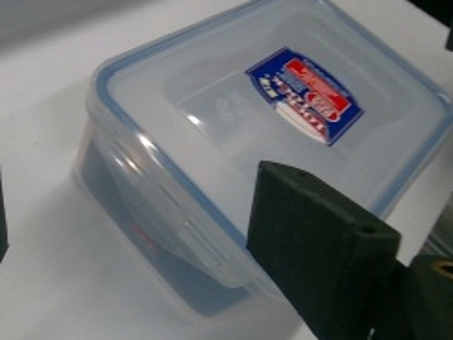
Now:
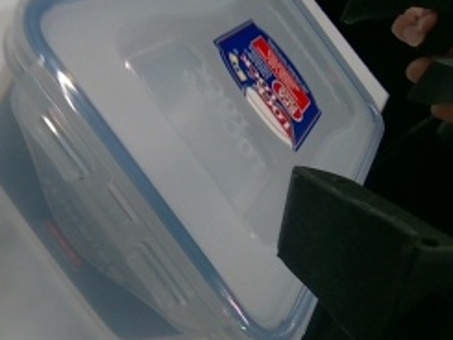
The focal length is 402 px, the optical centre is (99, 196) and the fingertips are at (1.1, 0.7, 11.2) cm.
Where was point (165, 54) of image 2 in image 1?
[200, 90]
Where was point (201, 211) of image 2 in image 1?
[236, 197]
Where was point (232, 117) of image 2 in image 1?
[261, 127]
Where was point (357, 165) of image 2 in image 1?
[419, 155]
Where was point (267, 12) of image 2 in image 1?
[305, 36]
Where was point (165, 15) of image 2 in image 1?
[203, 61]
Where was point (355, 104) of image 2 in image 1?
[416, 97]
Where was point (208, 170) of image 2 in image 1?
[242, 169]
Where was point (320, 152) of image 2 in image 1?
[362, 144]
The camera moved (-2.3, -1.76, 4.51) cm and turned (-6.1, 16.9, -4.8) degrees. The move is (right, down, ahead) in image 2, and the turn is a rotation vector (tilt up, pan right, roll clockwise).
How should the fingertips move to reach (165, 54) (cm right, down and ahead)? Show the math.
In image 1: (200, 90)
Lens distortion: small
Without the rotation = (200, 90) rotated by (6.1, -16.9, 4.8) degrees = (91, 51)
Parallax in x = 91 - 165 = -74 px
Pixels from centre = 91 - 99 = -8 px
Depth = (focal length × move right - pixels from centre × move ahead) / parallax = (402 × (-2.3) - (-8) × 4.51) / (-74) = (-924.6 - (-36.08)) / (-74) = -888.52 / (-74) = 12.0 cm
Right of the camera = (x - centre x) × depth / focal length = (165 - 99) × 12.0 / 402 = 2.0 cm
Down from the camera = (y - centre y) × depth / focal length = (54 - 196) × 12.0 / 402 = -4.2 cm
From the fingertips = (right, down, depth) - fingertips = (2.0, -4.2, 12.0) - (1.1, 0.7, 11.2) = (0.9, -4.9, 0.8) cm
Would closing now pinch that exact spot? no
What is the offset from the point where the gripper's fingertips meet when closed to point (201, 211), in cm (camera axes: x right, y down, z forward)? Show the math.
In image 1: (236, 197)
Lens distortion: small
Without the rotation = (236, 197) rotated by (6.1, -16.9, 4.8) degrees = (114, 161)
Parallax in x = 114 - 201 = -87 px
Pixels from centre = 114 - 99 = 15 px
Depth = (focal length × move right - pixels from centre × move ahead) / parallax = (402 × (-2.3) - 15 × 4.51) / (-87) = (-924.6 - 67.65) / (-87) = -992.25 / (-87) = 11.4 cm
Right of the camera = (x - centre x) × depth / focal length = (201 - 99) × 11.4 / 402 = 2.9 cm
Down from the camera = (y - centre y) × depth / focal length = (211 - 196) × 11.4 / 402 = 0.4 cm
From the fingertips = (right, down, depth) - fingertips = (2.9, 0.4, 11.4) - (1.1, 0.7, 11.2) = (1.8, -0.3, 0.2) cm
Would closing now pinch that exact spot? yes
